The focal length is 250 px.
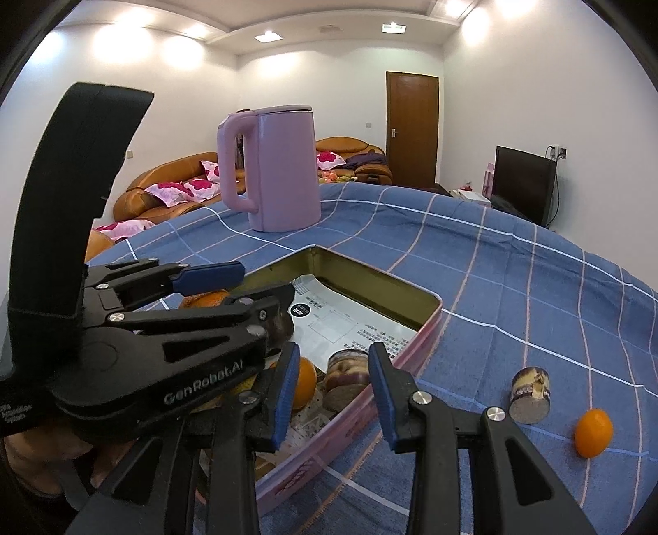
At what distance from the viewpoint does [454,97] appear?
257.7cm

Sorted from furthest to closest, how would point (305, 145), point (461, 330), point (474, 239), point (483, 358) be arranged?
point (305, 145), point (474, 239), point (461, 330), point (483, 358)

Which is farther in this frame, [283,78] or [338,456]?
[283,78]

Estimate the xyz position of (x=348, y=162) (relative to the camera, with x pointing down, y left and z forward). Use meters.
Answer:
(-1.652, -0.218, 3.182)

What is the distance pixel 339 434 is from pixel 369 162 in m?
3.566

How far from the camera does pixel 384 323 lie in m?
0.220

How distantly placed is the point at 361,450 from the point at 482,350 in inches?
5.34

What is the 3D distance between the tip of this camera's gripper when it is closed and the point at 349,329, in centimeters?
9.2

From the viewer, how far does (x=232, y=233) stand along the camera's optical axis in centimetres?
41.7

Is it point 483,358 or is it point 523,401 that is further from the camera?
point 483,358

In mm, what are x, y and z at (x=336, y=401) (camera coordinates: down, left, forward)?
(69, -2, 137)

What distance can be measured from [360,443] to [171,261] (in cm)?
35.8

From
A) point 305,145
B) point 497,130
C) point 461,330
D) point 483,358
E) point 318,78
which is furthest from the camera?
point 318,78

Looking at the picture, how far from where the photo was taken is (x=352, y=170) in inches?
121.79

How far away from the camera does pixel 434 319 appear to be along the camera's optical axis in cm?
16.2

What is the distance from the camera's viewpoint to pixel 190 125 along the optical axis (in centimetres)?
255.6

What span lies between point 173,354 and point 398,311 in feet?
0.613

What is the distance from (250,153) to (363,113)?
4.041 meters

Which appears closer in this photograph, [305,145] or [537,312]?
[537,312]

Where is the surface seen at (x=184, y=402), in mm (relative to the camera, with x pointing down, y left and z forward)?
(36, 45, 61)

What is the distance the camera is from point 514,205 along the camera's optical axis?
138.5 cm

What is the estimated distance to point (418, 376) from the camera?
175 millimetres

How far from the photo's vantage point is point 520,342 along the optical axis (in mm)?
189

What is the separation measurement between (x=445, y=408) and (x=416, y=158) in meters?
4.453

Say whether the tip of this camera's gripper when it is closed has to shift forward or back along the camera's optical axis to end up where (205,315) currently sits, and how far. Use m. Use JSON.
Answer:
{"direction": "back", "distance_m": 0.038}

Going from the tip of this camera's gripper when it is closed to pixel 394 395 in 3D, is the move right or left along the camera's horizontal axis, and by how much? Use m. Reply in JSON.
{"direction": "right", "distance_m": 0.020}

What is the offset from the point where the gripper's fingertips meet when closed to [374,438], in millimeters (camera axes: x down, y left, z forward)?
(61, -25, 7)
